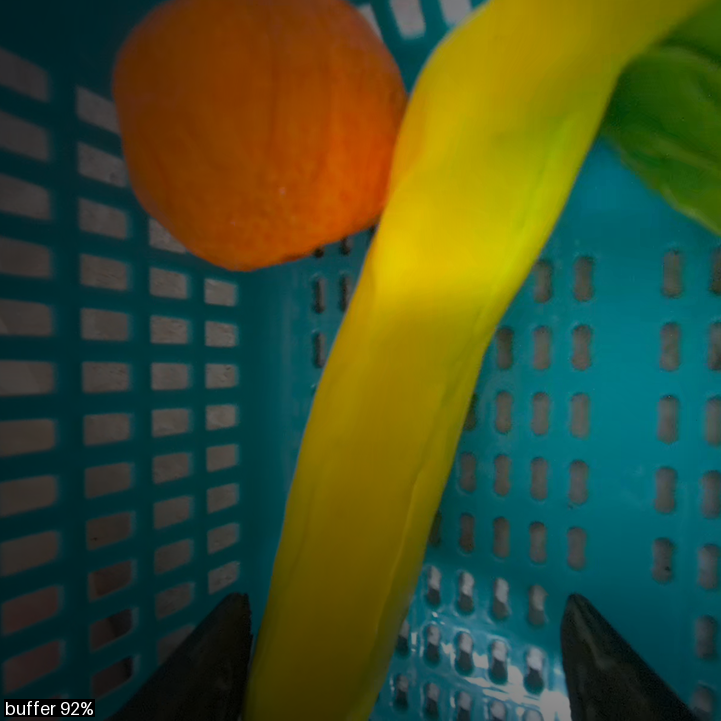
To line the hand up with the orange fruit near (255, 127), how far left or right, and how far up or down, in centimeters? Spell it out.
three centimetres left, then nine centimetres up

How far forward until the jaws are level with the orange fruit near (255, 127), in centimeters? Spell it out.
two centimetres

